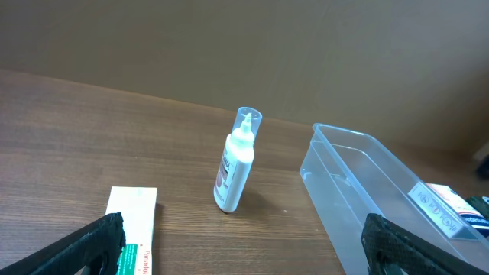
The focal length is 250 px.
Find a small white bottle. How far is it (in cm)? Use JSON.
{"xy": [238, 153], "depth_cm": 28.8}
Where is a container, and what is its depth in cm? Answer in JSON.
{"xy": [359, 193], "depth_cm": 28.5}
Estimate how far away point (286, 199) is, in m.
0.390
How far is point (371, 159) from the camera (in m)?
0.452
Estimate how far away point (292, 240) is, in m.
0.323
